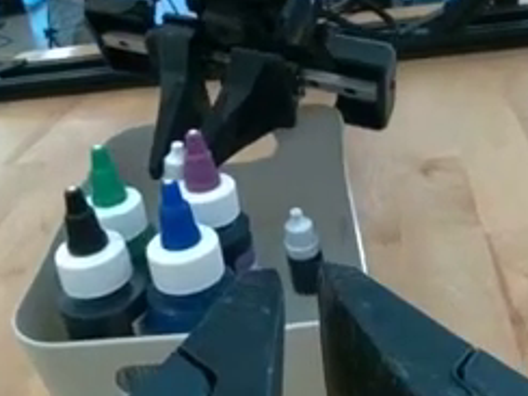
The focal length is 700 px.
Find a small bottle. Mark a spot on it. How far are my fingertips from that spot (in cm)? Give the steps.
Where the fingertips would meet: at (293, 284), depth ~ 11.0 cm
Small bottle: at (100, 282), depth ~ 26.4 cm
Forward = object depth - fingertip depth = 26.4 - 11.0 = 15.4 cm
Right of the fingertips ~ -5.8 cm
Down from the fingertips ~ 2.6 cm
Total distance = sqrt(forward**2 + right**2 + down**2) = sqrt(15.4**2 + (-5.8)**2 + 2.6**2) = 16.7 cm
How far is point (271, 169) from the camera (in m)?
0.41
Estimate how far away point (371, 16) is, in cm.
75.0
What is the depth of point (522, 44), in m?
0.65
